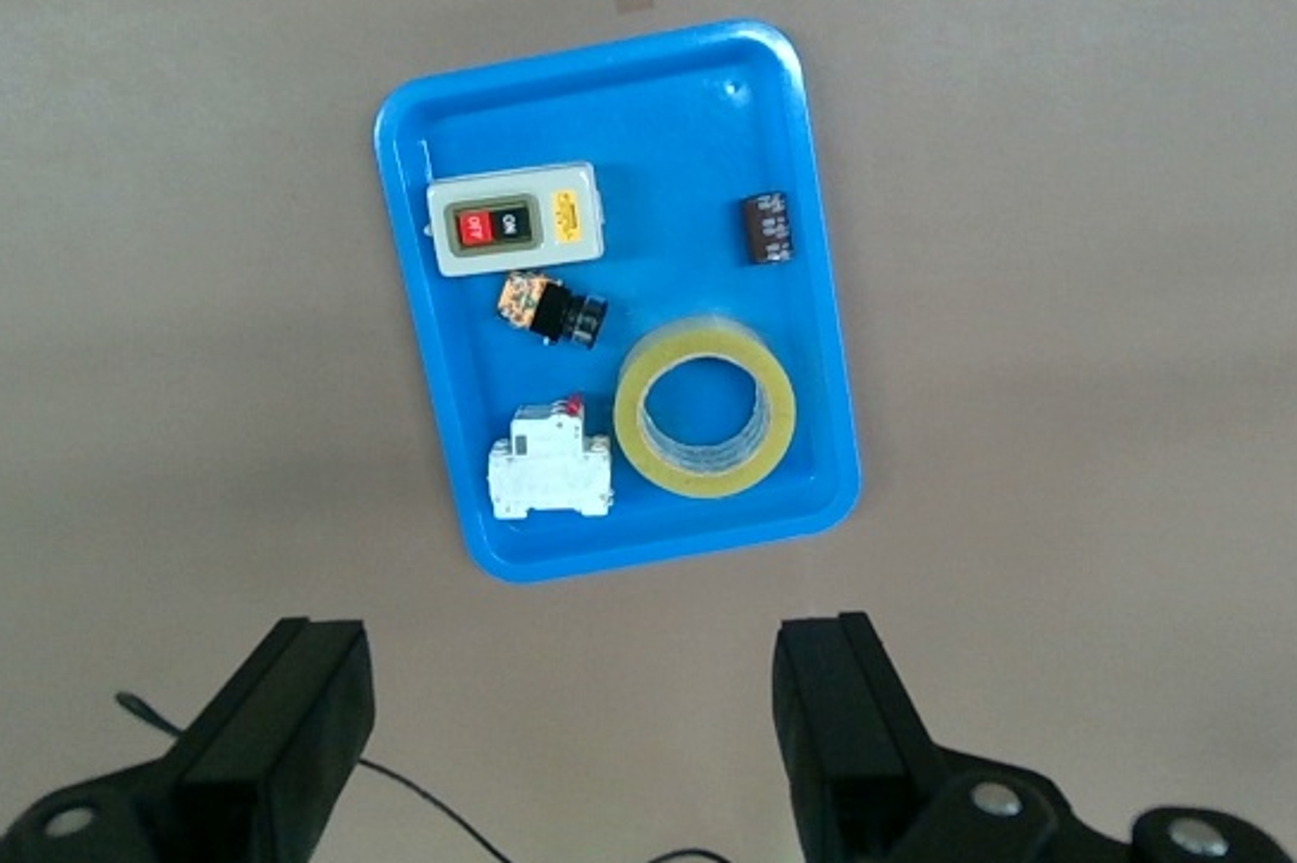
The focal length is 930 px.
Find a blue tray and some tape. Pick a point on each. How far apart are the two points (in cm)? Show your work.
Blue tray: at (690, 118), depth ~ 58.8 cm
Tape: at (728, 468), depth ~ 58.8 cm
Gap across the image ~ 22.4 cm
Depth gap = 58.8 - 58.8 = 0.0 cm
Distance = sqrt(gap across the image**2 + depth gap**2) = sqrt(22.4**2 + 0.0**2) = 22.4 cm
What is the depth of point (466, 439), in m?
0.60
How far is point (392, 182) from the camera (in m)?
0.57
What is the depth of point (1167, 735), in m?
0.68
